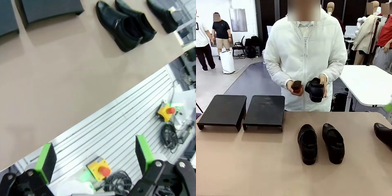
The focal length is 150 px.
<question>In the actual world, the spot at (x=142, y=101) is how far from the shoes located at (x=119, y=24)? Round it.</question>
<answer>roughly 0.43 m</answer>
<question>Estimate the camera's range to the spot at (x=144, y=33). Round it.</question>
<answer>roughly 0.60 m</answer>
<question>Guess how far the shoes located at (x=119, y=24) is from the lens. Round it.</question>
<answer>roughly 0.53 m</answer>
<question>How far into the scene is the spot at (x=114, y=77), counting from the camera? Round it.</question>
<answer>roughly 0.56 m</answer>
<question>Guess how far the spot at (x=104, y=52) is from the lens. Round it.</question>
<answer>roughly 0.56 m</answer>
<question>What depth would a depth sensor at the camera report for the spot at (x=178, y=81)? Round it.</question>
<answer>roughly 0.96 m</answer>
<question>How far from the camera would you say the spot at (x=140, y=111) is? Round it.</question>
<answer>roughly 0.77 m</answer>
